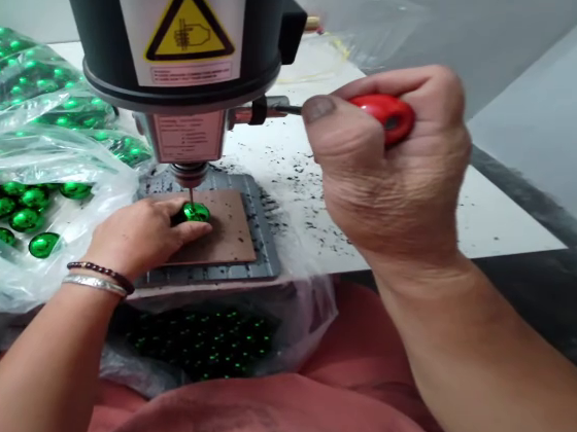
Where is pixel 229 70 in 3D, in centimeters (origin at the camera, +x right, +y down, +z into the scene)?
(-1.9, -7.0, 10.8)

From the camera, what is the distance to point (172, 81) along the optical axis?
0.10 m

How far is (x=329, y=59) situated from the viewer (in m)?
0.65

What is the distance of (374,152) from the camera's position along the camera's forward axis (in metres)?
0.13

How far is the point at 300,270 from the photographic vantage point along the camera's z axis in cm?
37.3

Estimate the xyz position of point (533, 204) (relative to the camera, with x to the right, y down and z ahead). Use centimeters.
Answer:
(81.1, -7.7, 146.2)

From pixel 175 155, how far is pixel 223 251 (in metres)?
0.18

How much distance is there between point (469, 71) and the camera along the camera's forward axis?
3.896ft

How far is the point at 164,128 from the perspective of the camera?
0.16 m

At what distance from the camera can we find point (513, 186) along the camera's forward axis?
154.9cm

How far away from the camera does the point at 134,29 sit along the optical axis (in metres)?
0.08

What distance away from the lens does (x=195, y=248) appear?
332 millimetres

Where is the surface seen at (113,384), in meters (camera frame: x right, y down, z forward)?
(-0.213, 0.276, 0.408)

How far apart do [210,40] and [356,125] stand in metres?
0.07
